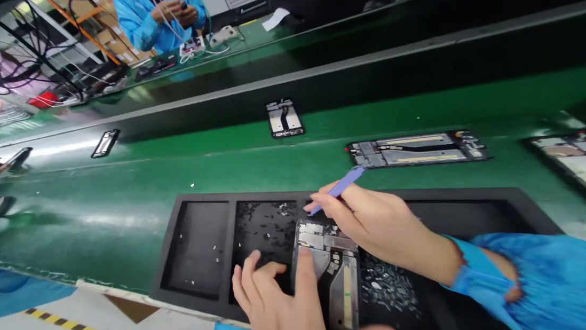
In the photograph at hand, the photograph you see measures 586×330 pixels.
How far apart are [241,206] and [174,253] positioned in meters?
0.17

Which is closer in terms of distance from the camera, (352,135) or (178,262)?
(178,262)

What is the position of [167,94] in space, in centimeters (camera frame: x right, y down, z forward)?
(-147.3, -114.3, 168.2)

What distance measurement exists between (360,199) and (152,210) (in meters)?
0.40

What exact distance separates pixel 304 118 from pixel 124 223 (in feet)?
1.80

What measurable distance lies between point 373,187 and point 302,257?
190 mm

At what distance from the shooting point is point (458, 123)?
1.381ft

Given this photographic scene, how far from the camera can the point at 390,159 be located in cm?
37.1

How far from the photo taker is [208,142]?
0.41 metres

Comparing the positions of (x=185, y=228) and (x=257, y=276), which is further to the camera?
(x=185, y=228)

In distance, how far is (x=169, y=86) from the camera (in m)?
1.56

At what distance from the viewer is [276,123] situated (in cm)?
44.1

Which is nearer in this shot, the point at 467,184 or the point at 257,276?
the point at 257,276

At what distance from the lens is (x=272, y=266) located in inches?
8.52

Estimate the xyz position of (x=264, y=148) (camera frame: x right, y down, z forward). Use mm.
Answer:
(-66, -51, 397)

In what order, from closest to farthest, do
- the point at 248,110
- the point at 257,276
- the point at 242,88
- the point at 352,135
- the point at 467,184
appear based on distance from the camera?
the point at 257,276 < the point at 467,184 < the point at 352,135 < the point at 242,88 < the point at 248,110

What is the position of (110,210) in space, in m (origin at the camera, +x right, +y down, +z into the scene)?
(-0.454, 0.157, 0.302)

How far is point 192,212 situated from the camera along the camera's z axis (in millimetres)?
299

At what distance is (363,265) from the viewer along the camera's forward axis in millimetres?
270

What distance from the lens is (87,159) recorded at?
408 mm

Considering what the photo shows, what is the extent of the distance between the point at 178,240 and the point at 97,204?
313 mm

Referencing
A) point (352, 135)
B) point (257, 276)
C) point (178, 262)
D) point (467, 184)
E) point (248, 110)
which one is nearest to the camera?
point (257, 276)

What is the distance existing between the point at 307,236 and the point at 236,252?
0.408ft
